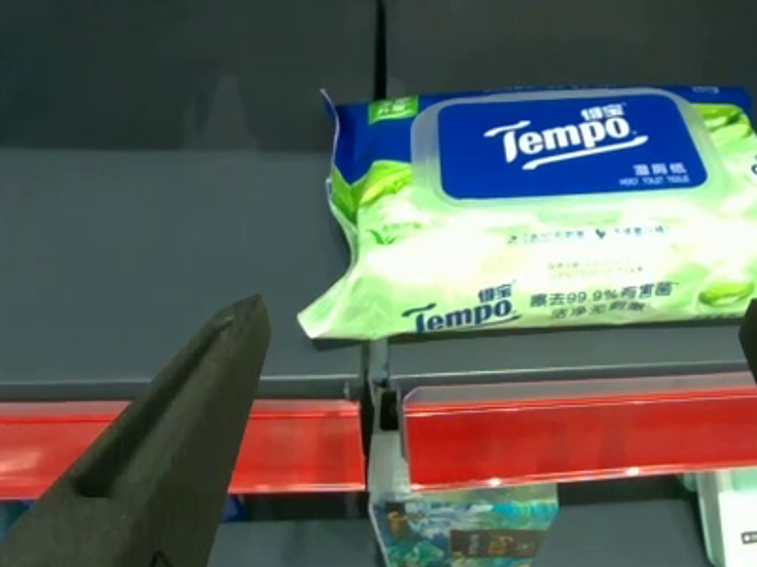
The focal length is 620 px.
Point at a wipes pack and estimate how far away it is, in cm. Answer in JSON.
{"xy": [547, 208], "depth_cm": 21.8}
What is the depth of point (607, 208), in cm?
21.7
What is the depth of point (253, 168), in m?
0.294
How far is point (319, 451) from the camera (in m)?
0.236
